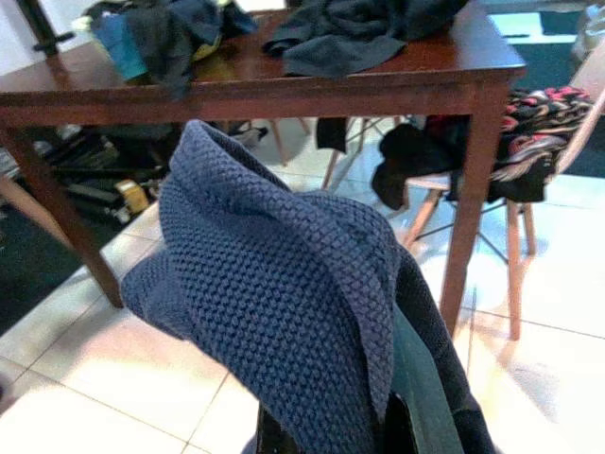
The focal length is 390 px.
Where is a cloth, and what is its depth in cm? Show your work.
Position in the image: (282, 283)
Endpoints: (244, 383), (380, 216)
Size in pixels = √((380 - 244)² + (383 - 216)²) = 215 px
Physical size ≈ 3.7 cm
Distance from the camera = focal length × physical size / size in pixels = 390 × 3.7 / 215 = 6.7 cm
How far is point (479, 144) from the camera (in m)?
0.584
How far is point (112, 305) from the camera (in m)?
1.205
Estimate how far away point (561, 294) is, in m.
1.007
